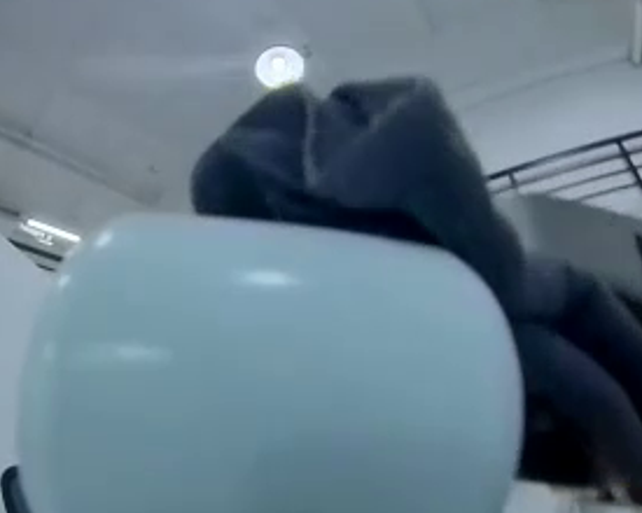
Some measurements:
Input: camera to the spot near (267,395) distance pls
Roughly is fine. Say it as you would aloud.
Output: five centimetres
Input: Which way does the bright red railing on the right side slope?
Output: The railing is dark, not red; it rises towards the right.
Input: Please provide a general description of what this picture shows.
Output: The picture looks upward at a smooth, rounded, pale-blue object with dark blue fabric behind it, beneath a pale ceiling with lights and with a railing to the right.
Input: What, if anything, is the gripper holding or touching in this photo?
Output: No gripper fingers are clearly visible, so it cannot be determined whether anything is being held or touched.
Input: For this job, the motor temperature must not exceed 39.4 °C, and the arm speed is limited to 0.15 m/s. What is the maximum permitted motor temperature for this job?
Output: The maximum permitted motor temperature is 39.4 °C.
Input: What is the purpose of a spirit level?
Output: A spirit level is used to check whether a surface is horizontal or vertical.
